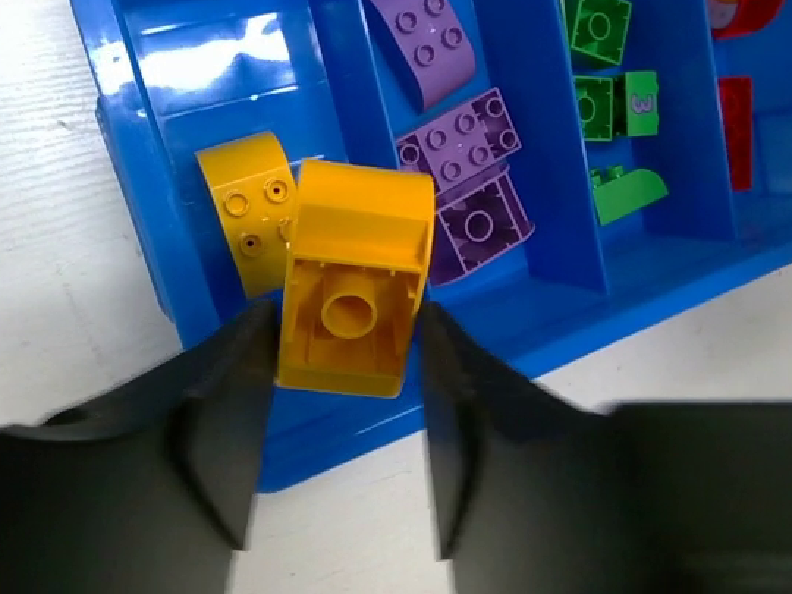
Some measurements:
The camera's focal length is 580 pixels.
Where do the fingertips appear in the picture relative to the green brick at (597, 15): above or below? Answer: Below.
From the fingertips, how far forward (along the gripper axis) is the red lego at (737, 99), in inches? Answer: Roughly 7.3 in.
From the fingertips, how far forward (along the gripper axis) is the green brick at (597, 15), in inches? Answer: Roughly 7.3 in.
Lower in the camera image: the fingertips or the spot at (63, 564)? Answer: The spot at (63, 564).
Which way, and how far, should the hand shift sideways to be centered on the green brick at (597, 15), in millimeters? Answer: Right: 118 mm.
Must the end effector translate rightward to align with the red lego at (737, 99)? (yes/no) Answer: Yes.
